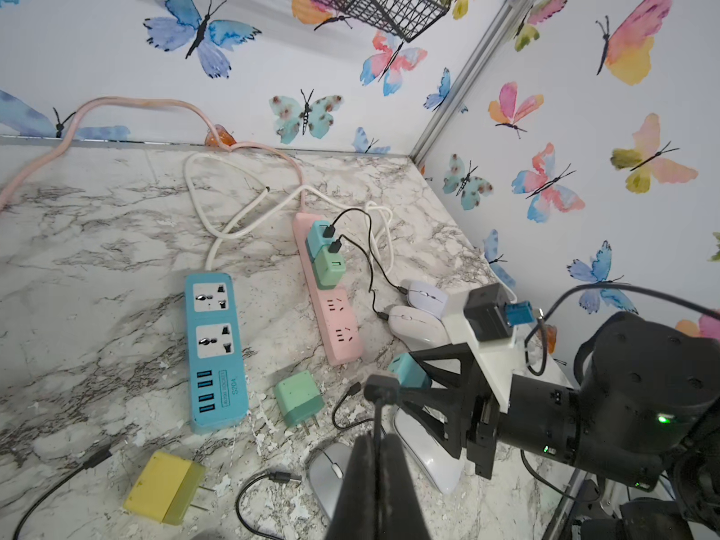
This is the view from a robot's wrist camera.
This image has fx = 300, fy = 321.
Q: In terms of distance from the camera, does pixel x=484, y=159 exceed pixel x=375, y=473?
a: Yes b: No
A: a: Yes
Q: How far into the scene is pixel x=371, y=166, counting from the camera?
a: 1354 mm b: 705 mm
A: b: 705 mm
Q: Which one is deeper in the image, pixel x=326, y=308 or pixel x=250, y=488?
a: pixel x=326, y=308 b: pixel x=250, y=488
A: a: pixel x=326, y=308
Q: Camera-to-pixel x=495, y=243 range?
a: 545 mm b: 773 mm c: 1097 mm
A: b: 773 mm
Q: Say the depth of pixel x=472, y=436.
a: 236 mm b: 413 mm c: 77 mm d: 134 mm
A: a: 236 mm
Q: How far is pixel x=495, y=243 from pixel x=375, y=473?
a: 787 mm b: 1417 mm
A: a: 787 mm
Q: Estimate the real-world distance between pixel x=371, y=166 and pixel x=484, y=159.
a: 137 mm b: 293 mm c: 200 mm d: 427 mm
A: b: 293 mm
